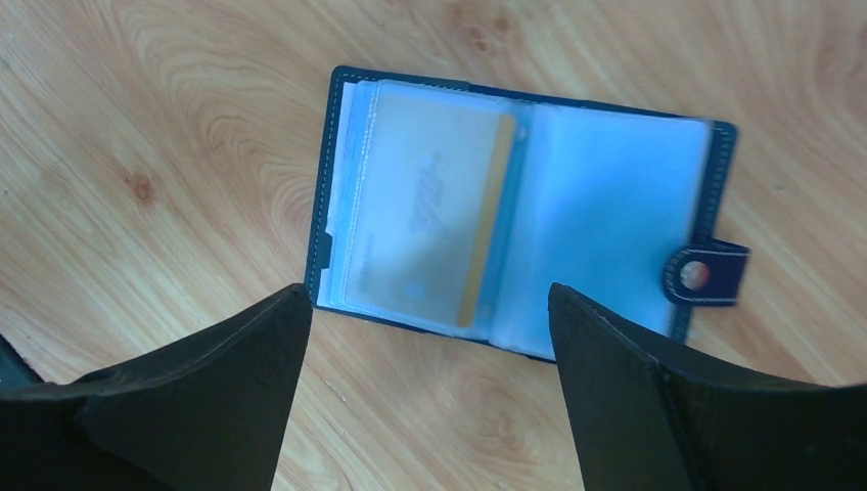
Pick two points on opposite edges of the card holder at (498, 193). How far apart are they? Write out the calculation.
Real span ≈ 16.3 cm
Opposite edges: (319, 192), (745, 257)
Span in the image = sqrt((745 - 319)^2 + (257 - 192)^2) = 431 px
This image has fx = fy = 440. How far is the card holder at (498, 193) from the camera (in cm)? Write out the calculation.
Depth = focal length * real span / span in the image = 440 * 16.3 / 431 = 16.6 cm
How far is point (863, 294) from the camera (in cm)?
16.5
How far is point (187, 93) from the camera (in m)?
0.20
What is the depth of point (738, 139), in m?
0.17
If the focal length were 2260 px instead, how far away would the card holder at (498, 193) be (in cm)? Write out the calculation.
Depth = focal length * real span / span in the image = 2260 * 16.3 / 431 = 85.5 cm
